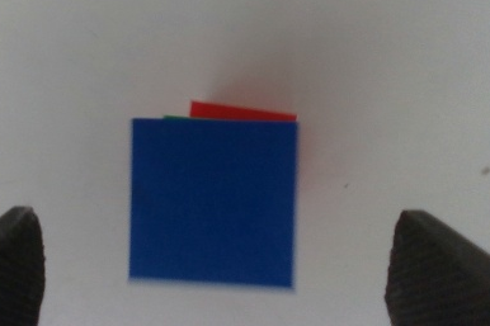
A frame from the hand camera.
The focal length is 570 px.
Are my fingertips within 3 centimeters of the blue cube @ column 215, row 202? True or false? false
